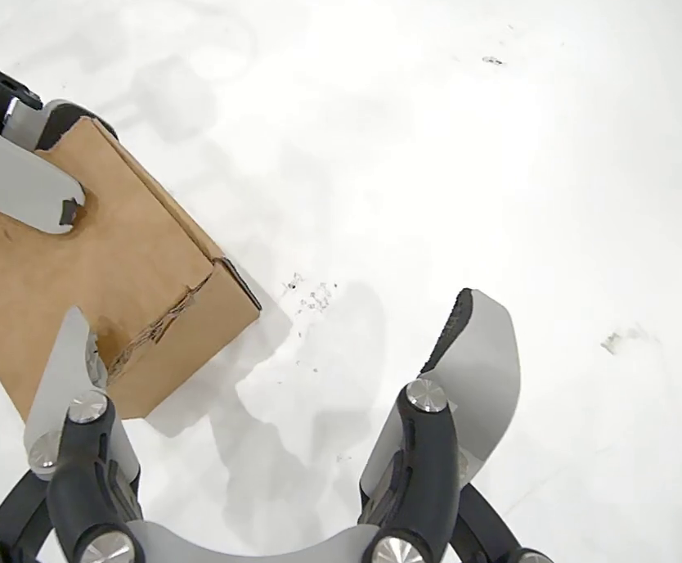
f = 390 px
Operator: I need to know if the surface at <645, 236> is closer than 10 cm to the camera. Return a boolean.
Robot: False
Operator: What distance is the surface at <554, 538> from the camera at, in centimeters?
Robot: The camera is 16.4 cm from the surface at <554, 538>.
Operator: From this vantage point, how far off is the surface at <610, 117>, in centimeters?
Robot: Its depth is about 22.2 cm.
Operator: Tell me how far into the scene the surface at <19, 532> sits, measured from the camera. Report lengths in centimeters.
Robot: Close to 6.3 cm.
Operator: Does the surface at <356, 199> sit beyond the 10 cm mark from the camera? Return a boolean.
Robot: True
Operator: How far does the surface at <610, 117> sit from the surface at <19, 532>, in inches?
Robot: My estimate is 11.3 in.
